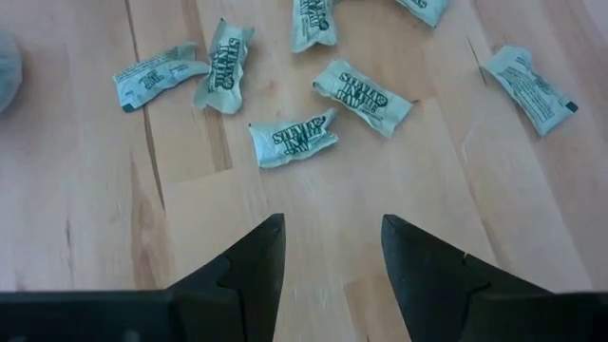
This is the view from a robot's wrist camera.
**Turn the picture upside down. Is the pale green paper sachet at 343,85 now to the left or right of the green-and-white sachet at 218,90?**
left

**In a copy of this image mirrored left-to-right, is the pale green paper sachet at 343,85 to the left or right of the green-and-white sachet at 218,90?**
left

